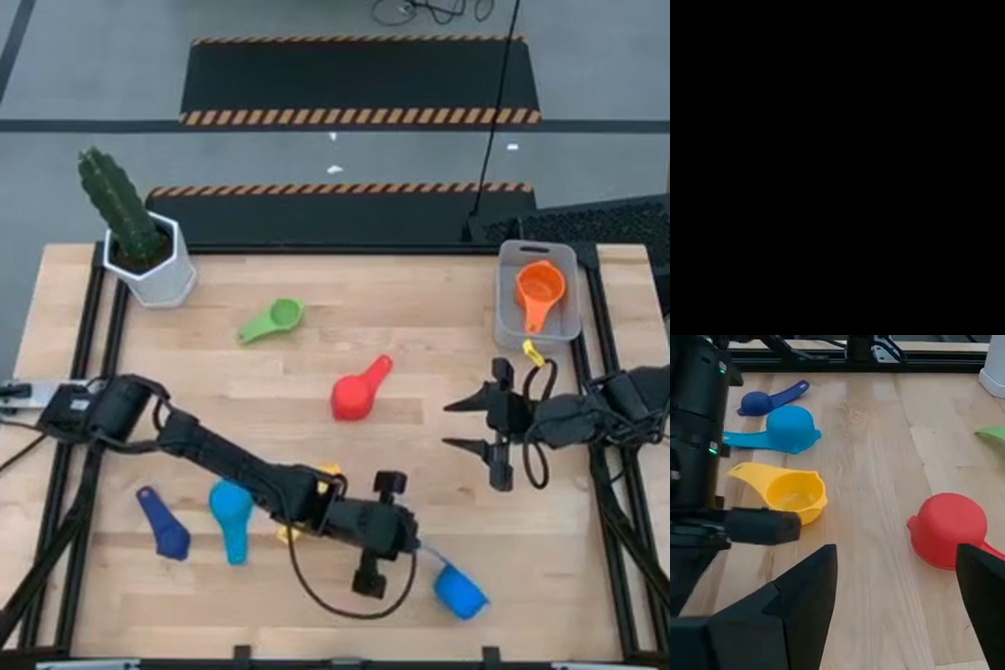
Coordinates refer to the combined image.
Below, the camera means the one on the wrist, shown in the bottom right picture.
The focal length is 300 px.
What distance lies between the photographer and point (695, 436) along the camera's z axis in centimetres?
20.6

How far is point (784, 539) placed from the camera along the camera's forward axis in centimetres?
19.8

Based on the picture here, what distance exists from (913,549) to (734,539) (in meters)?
0.192

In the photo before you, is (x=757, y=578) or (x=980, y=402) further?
(x=980, y=402)

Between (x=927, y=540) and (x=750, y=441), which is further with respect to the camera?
(x=750, y=441)

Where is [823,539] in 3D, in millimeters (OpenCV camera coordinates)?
(-15, 40, 327)

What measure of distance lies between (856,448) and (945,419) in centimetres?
17.2

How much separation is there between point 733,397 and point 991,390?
1.557ft

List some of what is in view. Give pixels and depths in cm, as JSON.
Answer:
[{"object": "yellow cup", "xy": [783, 490], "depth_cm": 35.4}]

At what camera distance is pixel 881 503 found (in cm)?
36.0

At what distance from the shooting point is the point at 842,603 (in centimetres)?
27.6

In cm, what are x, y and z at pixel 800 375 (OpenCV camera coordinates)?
(-7.1, -25.2, 60.5)

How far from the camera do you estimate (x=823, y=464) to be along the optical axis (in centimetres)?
41.4

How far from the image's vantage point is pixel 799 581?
76 millimetres

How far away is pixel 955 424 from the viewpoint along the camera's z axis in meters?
0.476

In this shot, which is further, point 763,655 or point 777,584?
point 777,584

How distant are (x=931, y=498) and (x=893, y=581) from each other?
0.305 feet

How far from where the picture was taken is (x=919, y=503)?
35.8cm
